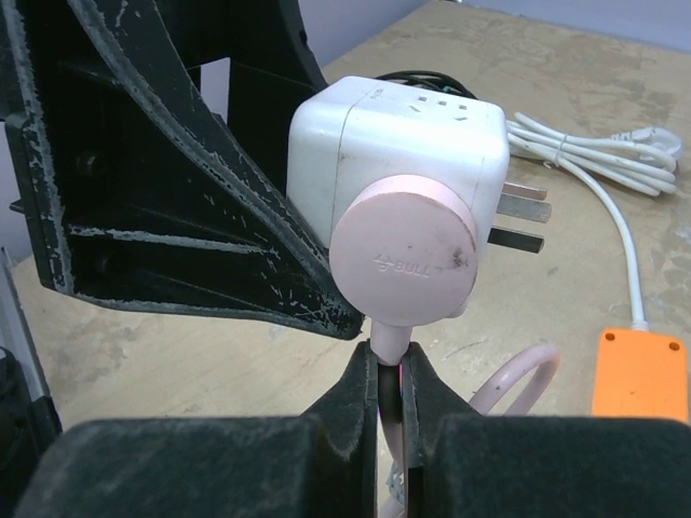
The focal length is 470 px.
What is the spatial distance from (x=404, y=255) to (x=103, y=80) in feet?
0.243

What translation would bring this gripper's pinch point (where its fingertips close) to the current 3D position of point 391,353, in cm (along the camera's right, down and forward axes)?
(-0.3, -0.3, -2.2)

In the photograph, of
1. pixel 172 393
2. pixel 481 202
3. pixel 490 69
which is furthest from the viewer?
pixel 490 69

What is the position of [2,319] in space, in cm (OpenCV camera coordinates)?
(-35.5, 6.4, 52.6)

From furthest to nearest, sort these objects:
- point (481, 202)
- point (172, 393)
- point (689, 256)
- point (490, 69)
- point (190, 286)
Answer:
point (490, 69)
point (172, 393)
point (689, 256)
point (190, 286)
point (481, 202)

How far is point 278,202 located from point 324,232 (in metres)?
0.015

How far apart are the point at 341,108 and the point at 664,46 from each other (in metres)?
0.573

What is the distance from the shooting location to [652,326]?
0.303m

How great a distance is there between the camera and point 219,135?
0.116 meters

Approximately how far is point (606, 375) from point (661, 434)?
10.81 inches

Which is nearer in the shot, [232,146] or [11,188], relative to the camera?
[232,146]

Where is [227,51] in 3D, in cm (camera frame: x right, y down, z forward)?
(-4.2, -7.4, 17.3)

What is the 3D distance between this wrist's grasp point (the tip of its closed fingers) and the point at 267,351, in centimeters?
26.4

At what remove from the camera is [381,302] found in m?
0.115

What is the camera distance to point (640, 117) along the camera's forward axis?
435 mm

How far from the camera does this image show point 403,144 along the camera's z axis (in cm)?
11.4

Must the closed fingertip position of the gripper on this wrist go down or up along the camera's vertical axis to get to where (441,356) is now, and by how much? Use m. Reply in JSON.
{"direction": "down", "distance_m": 0.044}

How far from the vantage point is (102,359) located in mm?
447

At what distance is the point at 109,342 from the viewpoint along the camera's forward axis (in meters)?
0.458

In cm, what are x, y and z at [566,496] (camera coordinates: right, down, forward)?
(1.5, 1.6, 2.9)

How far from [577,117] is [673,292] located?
0.229 metres

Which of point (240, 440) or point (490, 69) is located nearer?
point (240, 440)

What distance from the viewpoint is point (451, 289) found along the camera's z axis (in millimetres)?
110

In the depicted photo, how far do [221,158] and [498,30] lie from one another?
63.1 cm

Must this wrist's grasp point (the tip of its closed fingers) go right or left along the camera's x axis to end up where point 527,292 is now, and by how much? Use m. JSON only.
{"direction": "right", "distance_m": 0.126}

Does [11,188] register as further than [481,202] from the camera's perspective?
Yes

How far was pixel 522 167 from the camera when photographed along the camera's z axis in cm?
44.0
